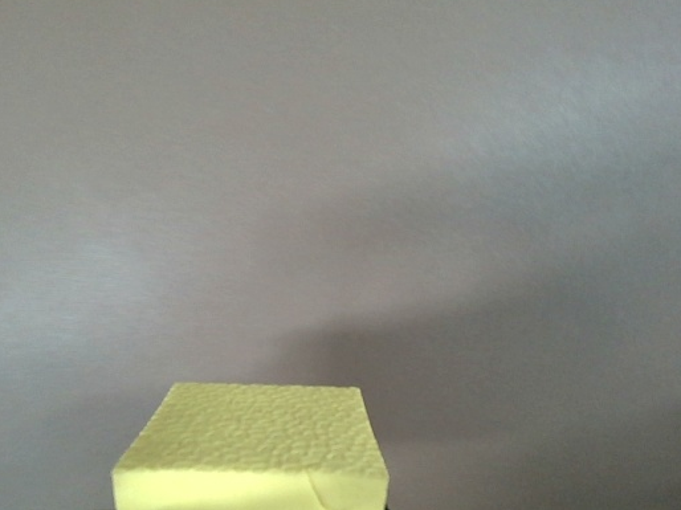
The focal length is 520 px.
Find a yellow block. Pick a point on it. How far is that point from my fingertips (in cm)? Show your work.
Where the fingertips would meet: pixel (260, 503), depth ≈ 16.4 cm
Yellow block: pixel (249, 488), depth ≈ 10.5 cm
Ahead = object depth - fingertip depth = 10.5 - 16.4 = -5.9 cm
Right of the fingertips ≈ 0.1 cm
Down from the fingertips ≈ -2.5 cm
Straight-line distance = sqrt(ahead^2 + right^2 + down^2) = sqrt((-5.9)^2 + 0.1^2 + (-2.5)^2) = 6.4 cm
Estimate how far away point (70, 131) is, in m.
0.245
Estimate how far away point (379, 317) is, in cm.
25.7
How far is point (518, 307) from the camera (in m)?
0.256
